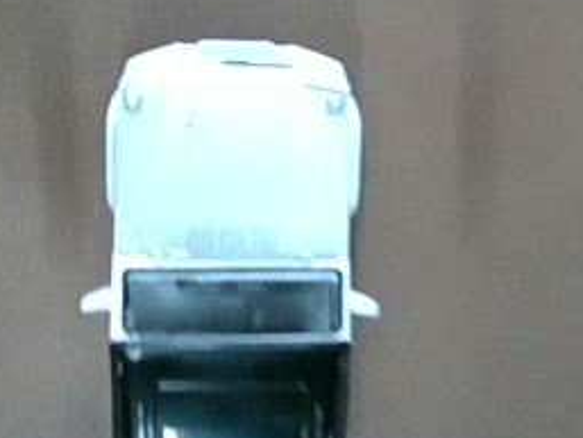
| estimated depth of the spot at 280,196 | 17 centimetres. |
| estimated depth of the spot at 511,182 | 21 centimetres. |
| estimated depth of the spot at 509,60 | 20 centimetres. |
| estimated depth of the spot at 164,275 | 16 centimetres. |
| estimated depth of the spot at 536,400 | 22 centimetres. |
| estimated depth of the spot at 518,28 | 20 centimetres. |
